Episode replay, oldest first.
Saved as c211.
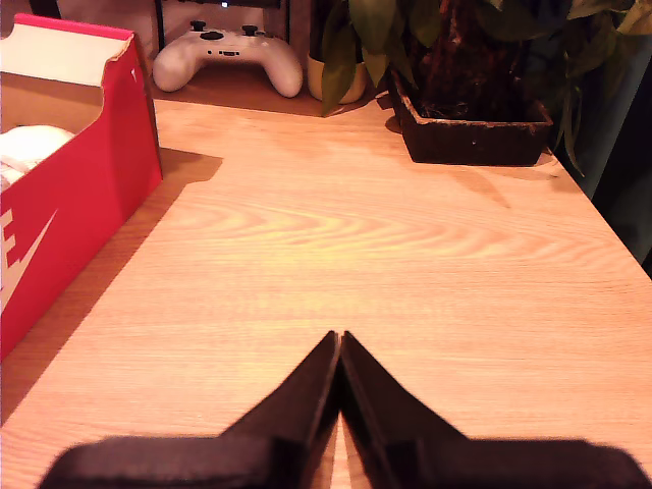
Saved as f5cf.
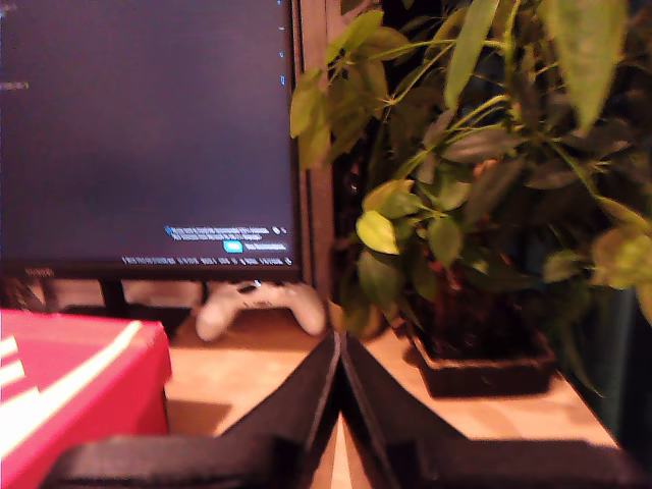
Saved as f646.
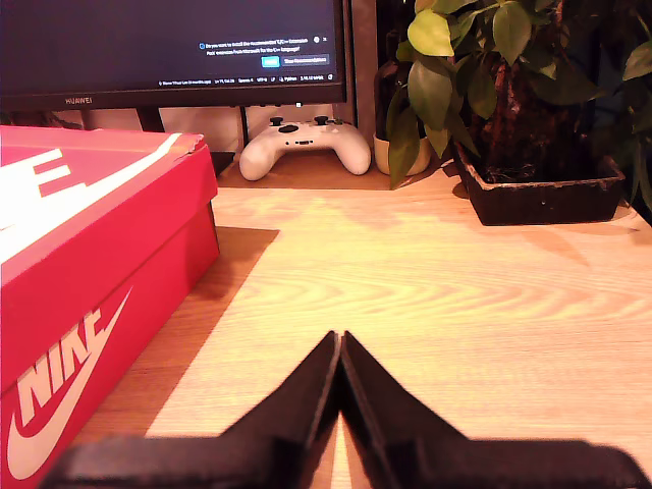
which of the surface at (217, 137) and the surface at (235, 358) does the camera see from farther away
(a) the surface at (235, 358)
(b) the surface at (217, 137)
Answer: b
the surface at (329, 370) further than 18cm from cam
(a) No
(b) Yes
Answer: a
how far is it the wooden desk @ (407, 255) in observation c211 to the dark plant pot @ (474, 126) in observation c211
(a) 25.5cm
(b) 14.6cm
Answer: b
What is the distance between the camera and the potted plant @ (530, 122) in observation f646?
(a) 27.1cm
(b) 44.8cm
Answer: b
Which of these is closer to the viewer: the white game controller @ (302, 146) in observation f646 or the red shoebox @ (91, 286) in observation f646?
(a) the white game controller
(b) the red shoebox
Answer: b
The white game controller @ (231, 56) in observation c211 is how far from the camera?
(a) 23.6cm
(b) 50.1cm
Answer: b
